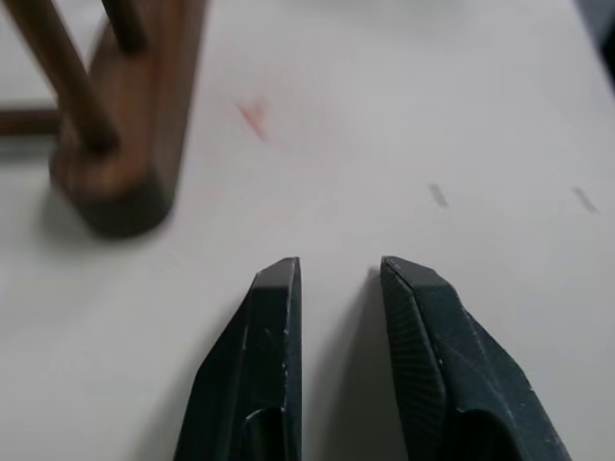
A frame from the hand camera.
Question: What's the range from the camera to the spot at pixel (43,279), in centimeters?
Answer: Roughly 10.1 cm from the viewpoint.

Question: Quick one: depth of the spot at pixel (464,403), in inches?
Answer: Maybe 2.3 in.

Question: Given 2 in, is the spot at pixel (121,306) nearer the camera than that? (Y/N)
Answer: N

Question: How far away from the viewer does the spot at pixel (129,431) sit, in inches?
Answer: 3.3 in from the camera.

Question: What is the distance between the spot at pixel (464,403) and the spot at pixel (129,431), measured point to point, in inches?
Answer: I'd say 2.4 in.

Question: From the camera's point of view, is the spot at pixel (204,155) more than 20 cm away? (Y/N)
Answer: N

